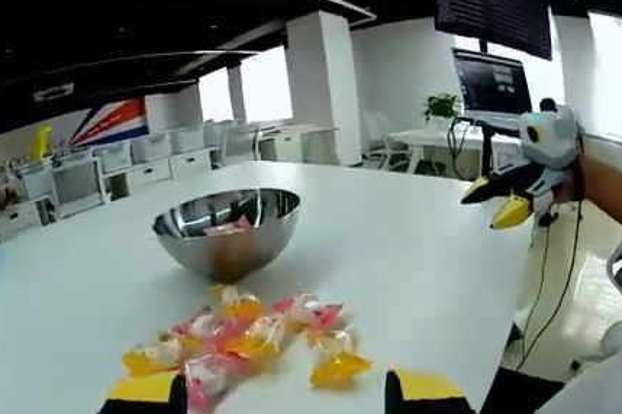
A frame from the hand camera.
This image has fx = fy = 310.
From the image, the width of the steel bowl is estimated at 158 millimeters.
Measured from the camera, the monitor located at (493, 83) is 763 millimeters away.
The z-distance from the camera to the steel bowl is 332 millimeters.
